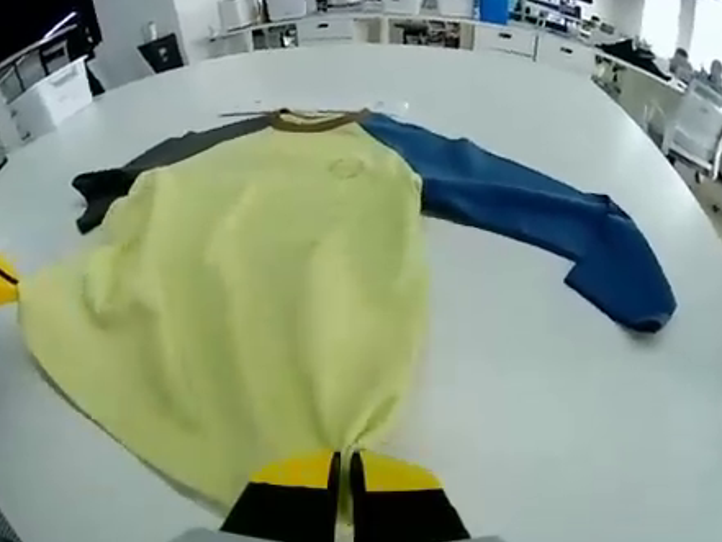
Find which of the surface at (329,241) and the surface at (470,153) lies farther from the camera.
surface at (470,153)

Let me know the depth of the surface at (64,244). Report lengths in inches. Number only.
11.4

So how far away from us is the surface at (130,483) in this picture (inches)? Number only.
5.2

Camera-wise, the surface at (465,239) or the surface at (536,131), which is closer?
surface at (465,239)

